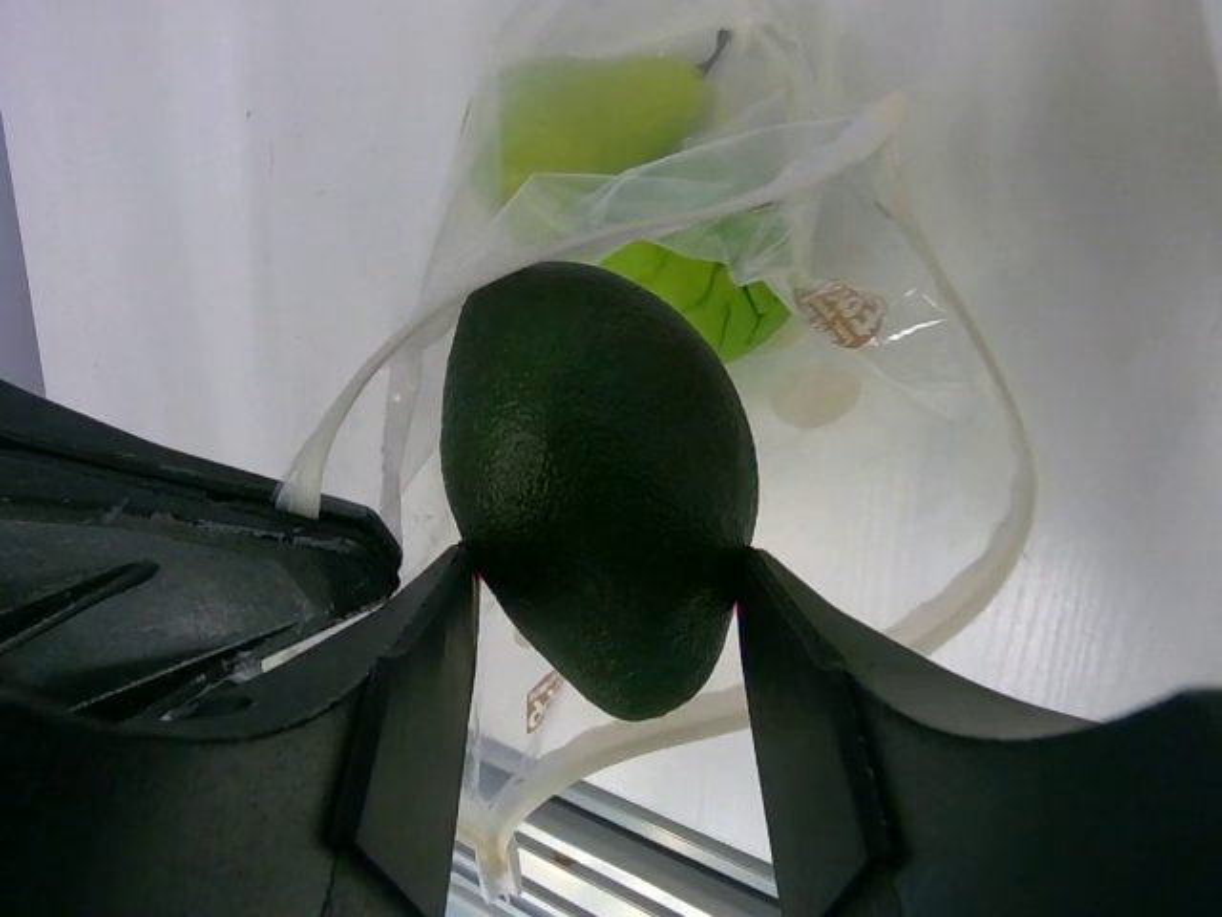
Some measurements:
### What's the camera's distance to the dark green avocado in mm? Just the number.
123

### For a two-finger grasp, how wide is the dark green avocado in mm? Just the number.
55

### What size is the dark green avocado along its longest edge in mm? Just the number.
83

### What's the depth to the round green cabbage-like toy in mm? Just the number.
277

